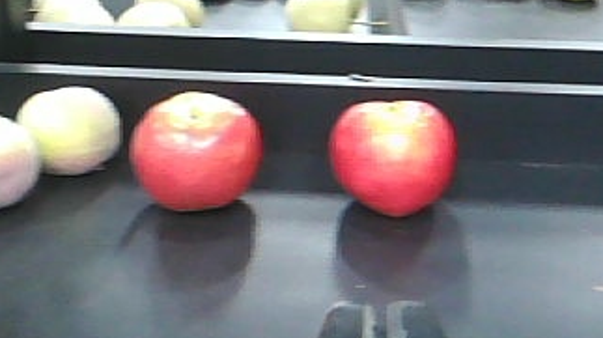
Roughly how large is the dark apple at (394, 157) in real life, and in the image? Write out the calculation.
Real span ≈ 9.9 cm
Opposite edges: (329, 157), (454, 157)
Apparent span = 454 − 329 = 125 px
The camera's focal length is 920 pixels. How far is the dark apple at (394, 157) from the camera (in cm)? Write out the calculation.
Distance from the camera = focal length × real span / apparent span = 920 × 9.9 / 125 = 72.9 cm
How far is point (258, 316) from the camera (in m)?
0.612
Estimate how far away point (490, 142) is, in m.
0.838
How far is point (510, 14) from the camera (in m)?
1.280
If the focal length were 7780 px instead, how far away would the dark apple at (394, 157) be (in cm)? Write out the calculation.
Distance from the camera = focal length × real span / apparent span = 7780 × 9.9 / 125 = 616.2 cm
